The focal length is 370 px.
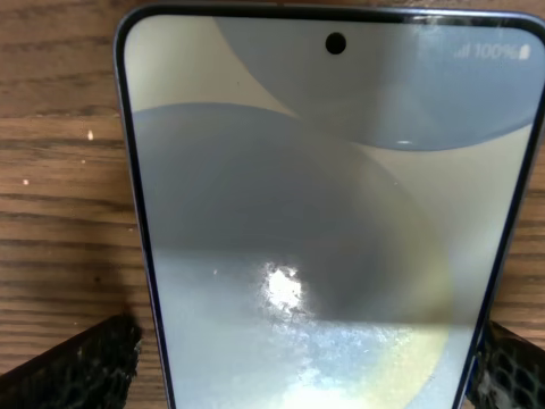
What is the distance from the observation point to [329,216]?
0.245 ft

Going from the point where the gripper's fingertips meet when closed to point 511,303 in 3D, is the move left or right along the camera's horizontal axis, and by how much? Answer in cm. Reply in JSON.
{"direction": "right", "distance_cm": 5.1}

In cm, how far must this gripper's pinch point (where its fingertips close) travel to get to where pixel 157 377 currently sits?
4.2

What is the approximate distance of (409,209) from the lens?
0.073 meters

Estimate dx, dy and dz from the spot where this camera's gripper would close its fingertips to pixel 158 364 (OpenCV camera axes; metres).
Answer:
(-0.038, 0.009, 0.007)

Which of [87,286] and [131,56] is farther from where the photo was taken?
[87,286]

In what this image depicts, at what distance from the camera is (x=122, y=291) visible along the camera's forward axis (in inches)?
3.67

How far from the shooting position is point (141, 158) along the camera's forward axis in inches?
2.92

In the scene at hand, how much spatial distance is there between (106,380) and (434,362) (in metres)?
0.078

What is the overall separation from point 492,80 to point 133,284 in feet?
0.291

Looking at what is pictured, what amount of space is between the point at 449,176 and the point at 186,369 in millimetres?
78

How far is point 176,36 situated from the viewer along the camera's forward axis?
65 mm

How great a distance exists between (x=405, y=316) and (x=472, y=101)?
0.160 feet

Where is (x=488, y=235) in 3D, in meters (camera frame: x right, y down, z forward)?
(0.046, 0.007, 0.074)

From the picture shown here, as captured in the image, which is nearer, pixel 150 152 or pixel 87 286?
pixel 150 152

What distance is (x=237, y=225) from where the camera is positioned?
7.7 centimetres

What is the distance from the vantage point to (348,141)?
0.068 meters

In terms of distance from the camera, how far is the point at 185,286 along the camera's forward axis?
0.085 metres

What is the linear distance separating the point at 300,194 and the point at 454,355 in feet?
0.186

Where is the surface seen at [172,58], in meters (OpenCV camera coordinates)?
(-0.017, -0.026, 0.066)

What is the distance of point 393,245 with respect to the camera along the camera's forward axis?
7.6 cm

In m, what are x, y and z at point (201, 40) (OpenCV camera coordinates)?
(-0.012, -0.028, 0.065)
